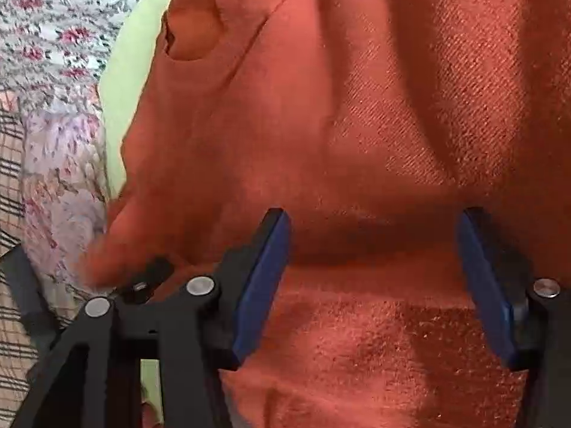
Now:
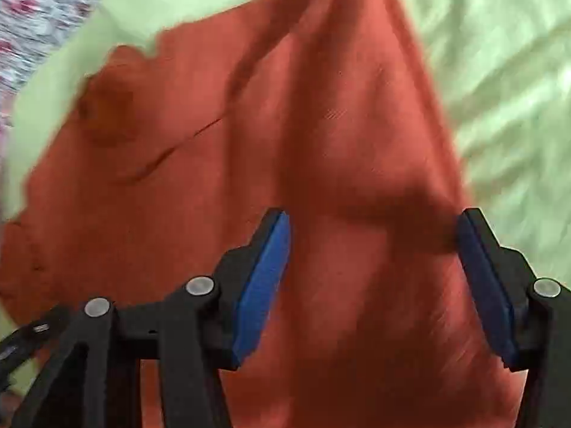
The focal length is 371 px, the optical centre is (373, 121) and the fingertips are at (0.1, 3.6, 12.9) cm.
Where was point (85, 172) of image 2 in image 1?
[179, 97]
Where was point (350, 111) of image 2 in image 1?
out of view
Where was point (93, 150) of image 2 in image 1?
[185, 67]
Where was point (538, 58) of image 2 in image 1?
out of view
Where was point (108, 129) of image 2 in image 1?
[197, 36]
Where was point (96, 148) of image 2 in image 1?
[188, 64]
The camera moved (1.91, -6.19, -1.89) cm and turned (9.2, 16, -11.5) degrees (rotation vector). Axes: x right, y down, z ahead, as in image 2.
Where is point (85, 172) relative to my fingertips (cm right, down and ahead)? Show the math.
Same point in image 1: (179, 97)
Lens distortion: too large to triangulate
Depth by eye ≈ 23.2 cm
Right of the camera ≈ -23.4 cm
Down from the camera ≈ 4.1 cm
Offset = (right, down, depth) - fingertips = (-23.4, 4.1, 23.2) - (0.1, 3.6, 12.9) = (-23.5, 0.5, 10.3) cm
Is that point where the fingertips would close? no
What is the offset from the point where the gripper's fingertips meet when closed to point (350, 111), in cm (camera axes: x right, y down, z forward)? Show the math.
Same point in image 1: out of view, so can't triangulate
Depth by eye ≈ 14.8 cm
Right of the camera = (x - centre x) × depth / focal length = (350 - 373) × 14.8 / 371 = -0.9 cm
Down from the camera = (y - centre y) × depth / focal length = (111 - 121) × 14.8 / 371 = -0.4 cm
Offset = (right, down, depth) - fingertips = (-0.9, -0.4, 14.8) - (0.1, 3.6, 12.9) = (-1.0, -4.0, 1.9) cm
Is that point where the fingertips would close? no
